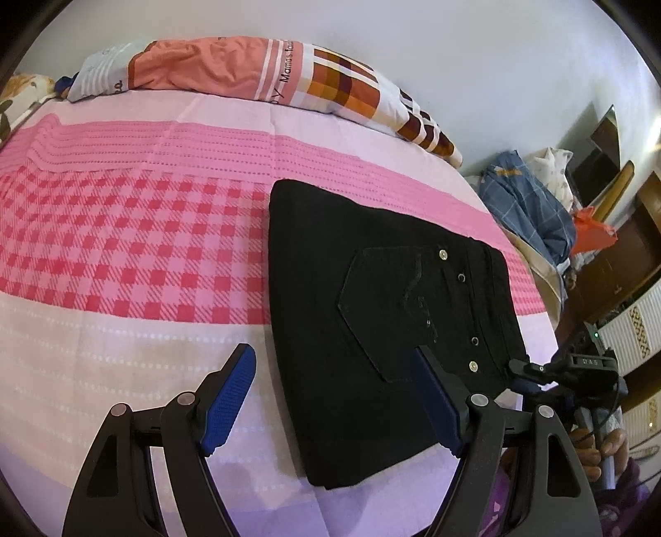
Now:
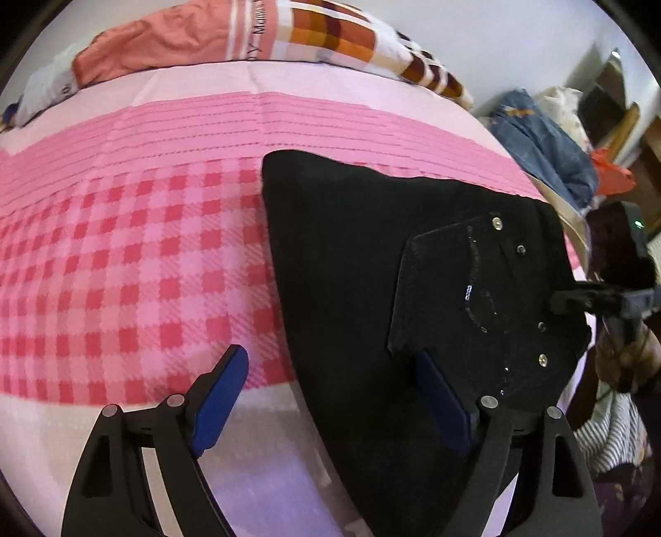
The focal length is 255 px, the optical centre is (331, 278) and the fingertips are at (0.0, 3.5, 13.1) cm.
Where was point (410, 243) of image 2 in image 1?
[362, 250]
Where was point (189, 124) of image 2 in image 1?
[220, 149]
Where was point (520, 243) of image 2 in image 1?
[461, 272]
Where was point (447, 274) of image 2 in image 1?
[388, 280]
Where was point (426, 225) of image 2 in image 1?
[380, 243]
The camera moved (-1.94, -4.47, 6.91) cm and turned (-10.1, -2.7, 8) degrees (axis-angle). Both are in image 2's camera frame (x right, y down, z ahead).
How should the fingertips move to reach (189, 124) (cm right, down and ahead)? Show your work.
Same point in image 1: (220, 149)
Lens distortion: too large to triangulate
Depth: about 18.4 cm
Right of the camera: about -13.6 cm
Down from the camera: about -14.8 cm
Offset = (right, down, depth) - fingertips = (-13.6, -14.8, 18.4) - (0.0, 3.5, 13.1) = (-13.6, -18.3, 5.3) cm
Between the fingers? no
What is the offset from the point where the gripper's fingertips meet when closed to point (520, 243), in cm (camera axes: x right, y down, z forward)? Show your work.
Same point in image 1: (461, 272)
Lens distortion: too large to triangulate
Depth: about 16.7 cm
Right of the camera: about 15.7 cm
Down from the camera: about -2.9 cm
Offset = (right, down, depth) - fingertips = (15.7, -2.9, 16.7) - (0.0, 3.5, 13.1) = (15.7, -6.4, 3.6) cm
Between the fingers? no
